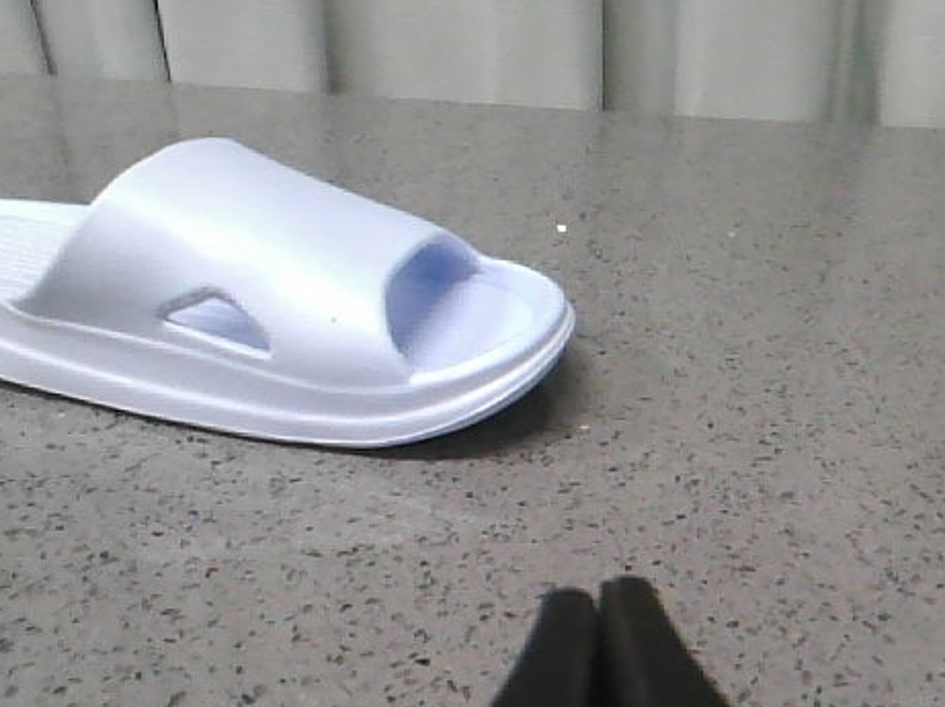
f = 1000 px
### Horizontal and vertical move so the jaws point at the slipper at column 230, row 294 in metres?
Left: 0.096 metres / up: 0.000 metres

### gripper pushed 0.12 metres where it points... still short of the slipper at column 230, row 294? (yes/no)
Yes

